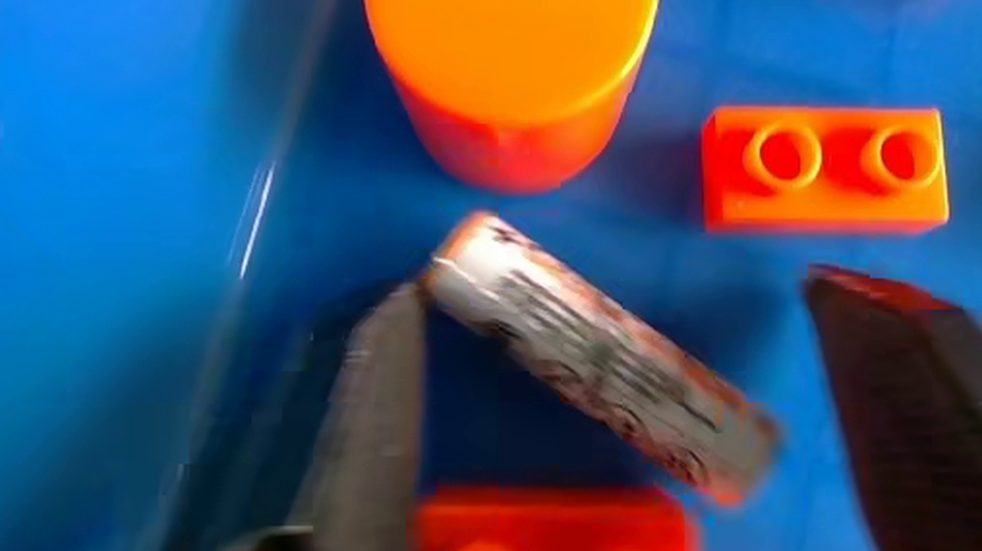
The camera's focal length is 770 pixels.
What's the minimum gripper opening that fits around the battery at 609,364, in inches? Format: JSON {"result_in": 0.5}
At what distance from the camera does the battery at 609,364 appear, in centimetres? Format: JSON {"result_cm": 9.8}
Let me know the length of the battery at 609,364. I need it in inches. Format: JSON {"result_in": 2.0}
